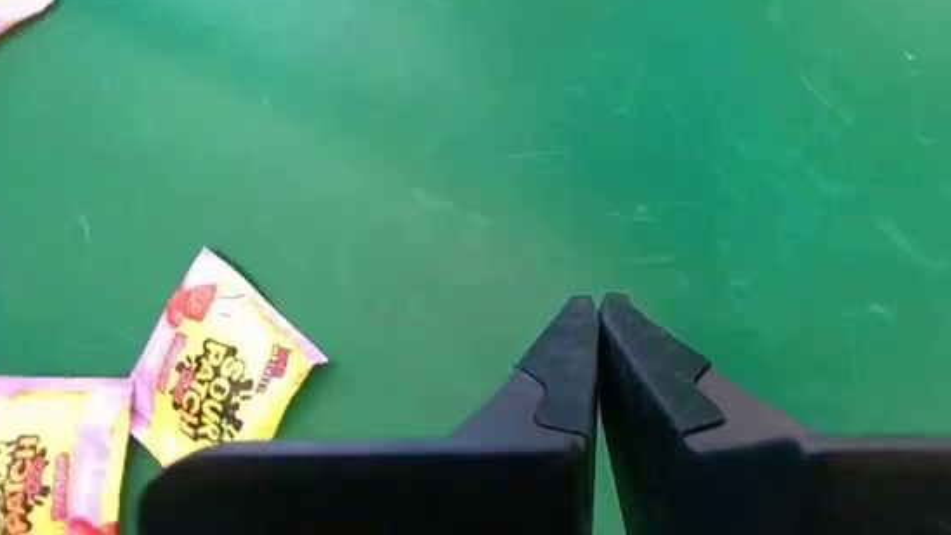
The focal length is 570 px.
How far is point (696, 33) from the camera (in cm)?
21.6
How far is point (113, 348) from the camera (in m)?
0.25
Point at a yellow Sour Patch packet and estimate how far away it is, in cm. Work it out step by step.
Location: (226, 363)
Edges: (156, 457), (266, 303)
Size in pixels = √((266 − 156)² + (457 − 303)²) = 189 px
Actual size ≈ 7.5 cm
Distance from the camera = focal length × actual size ÷ size in pixels = 570 × 7.5 ÷ 189 = 22.6 cm
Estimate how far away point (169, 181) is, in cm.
25.9
